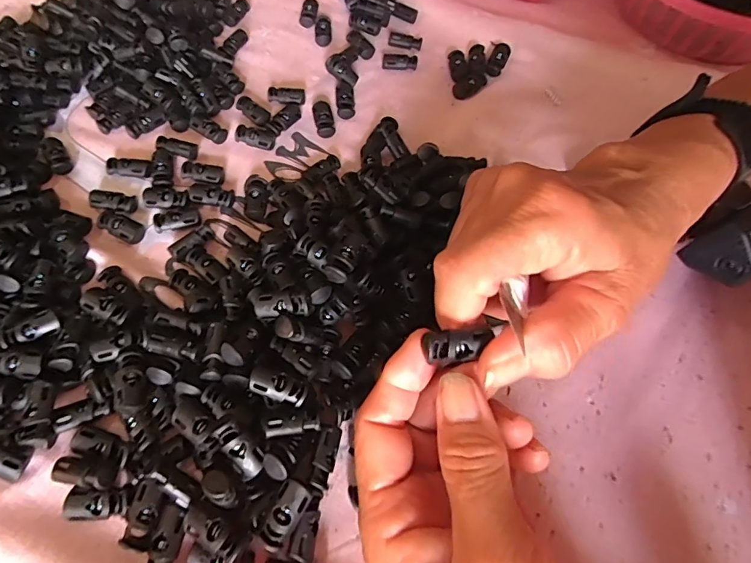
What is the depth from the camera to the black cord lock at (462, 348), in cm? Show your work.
Opposite edges: (421, 343), (495, 337)
Actual span parallel to the image plane ≈ 2.9 cm
Apparent span = √((495 - 421)² + (343 - 337)²) = 74 px
Focal length ≈ 460 px
Depth = focal length × actual span / apparent span = 460 × 2.9 / 74 = 18.0 cm
